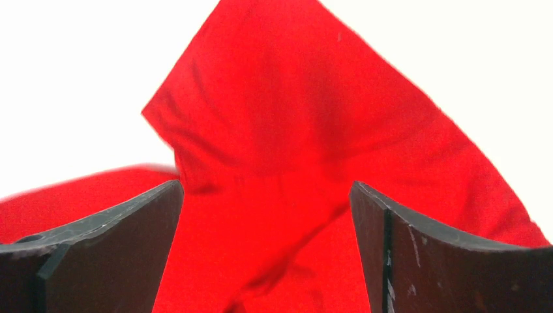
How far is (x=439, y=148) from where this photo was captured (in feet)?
0.694

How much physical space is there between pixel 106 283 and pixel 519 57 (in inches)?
10.84

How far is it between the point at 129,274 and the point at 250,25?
0.188m

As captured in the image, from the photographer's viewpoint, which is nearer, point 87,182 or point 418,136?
point 418,136

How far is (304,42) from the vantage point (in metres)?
0.214

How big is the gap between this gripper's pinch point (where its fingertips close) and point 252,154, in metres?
0.084

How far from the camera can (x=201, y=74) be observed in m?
0.227

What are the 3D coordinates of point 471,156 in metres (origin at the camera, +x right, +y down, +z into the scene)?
(0.150, 0.001, 0.210)

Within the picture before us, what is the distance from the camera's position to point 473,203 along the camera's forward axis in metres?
0.214

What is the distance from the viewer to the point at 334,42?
21.0cm

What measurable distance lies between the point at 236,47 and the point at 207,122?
0.065m

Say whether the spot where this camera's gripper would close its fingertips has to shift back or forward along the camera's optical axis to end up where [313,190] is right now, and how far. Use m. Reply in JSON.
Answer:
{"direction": "forward", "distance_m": 0.078}

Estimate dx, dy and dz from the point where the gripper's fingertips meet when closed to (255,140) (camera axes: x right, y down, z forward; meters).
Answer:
(-0.008, -0.030, 0.079)

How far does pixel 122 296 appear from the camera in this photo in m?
0.094

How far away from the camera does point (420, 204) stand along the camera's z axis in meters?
0.219

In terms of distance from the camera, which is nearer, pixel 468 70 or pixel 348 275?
pixel 468 70

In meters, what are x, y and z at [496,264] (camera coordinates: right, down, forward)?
(0.039, 0.019, 0.049)

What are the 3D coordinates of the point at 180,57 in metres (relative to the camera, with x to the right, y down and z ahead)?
(-0.076, -0.080, 0.228)

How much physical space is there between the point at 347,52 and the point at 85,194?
26.0cm

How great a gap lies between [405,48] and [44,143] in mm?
322

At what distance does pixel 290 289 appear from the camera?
0.241 meters

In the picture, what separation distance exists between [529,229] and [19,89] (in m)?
0.445

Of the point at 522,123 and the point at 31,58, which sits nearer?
the point at 522,123

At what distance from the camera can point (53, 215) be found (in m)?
0.263

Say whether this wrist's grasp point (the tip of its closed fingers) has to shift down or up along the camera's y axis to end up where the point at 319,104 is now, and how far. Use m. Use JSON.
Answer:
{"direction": "up", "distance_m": 0.057}
